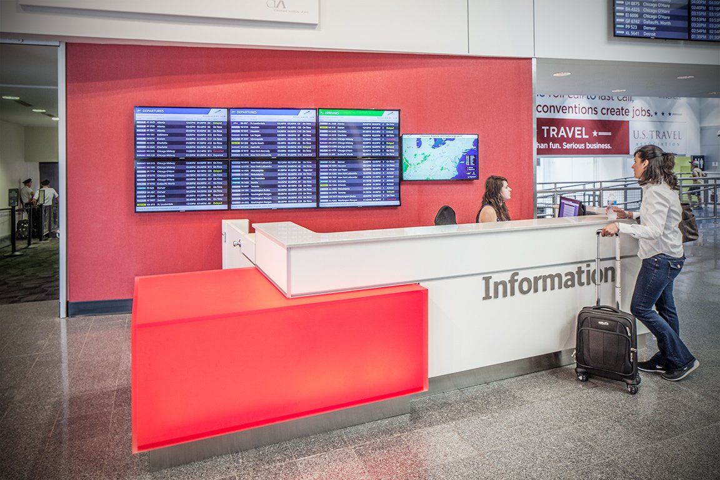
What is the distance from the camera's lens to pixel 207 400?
7.29 feet

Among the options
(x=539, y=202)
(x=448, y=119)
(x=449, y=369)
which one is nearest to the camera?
(x=449, y=369)

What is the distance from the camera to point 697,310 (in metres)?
4.67

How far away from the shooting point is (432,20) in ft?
17.6

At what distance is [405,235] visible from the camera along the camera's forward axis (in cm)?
273

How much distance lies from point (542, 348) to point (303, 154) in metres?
3.04

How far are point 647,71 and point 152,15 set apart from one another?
20.6 ft

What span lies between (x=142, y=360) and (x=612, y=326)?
8.45ft

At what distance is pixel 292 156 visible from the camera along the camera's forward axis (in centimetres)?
516

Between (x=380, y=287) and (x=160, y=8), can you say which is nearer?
(x=380, y=287)

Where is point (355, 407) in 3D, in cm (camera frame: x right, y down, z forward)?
(-2, 86, 261)

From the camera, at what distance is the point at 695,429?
8.20 ft

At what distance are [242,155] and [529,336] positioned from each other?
324cm

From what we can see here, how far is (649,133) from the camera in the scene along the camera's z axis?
12.4 m

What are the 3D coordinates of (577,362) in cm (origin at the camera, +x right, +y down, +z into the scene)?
(137, 77, 317)

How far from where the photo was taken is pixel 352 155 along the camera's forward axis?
17.5 feet

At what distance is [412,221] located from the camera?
18.6 ft

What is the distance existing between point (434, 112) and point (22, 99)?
665 centimetres

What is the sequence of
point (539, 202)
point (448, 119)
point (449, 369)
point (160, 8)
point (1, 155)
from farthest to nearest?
point (539, 202) > point (1, 155) > point (448, 119) > point (160, 8) > point (449, 369)

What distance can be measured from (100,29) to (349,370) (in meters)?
3.99

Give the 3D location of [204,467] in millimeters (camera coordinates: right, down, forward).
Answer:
(-692, 1015, 2246)

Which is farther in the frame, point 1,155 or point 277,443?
point 1,155
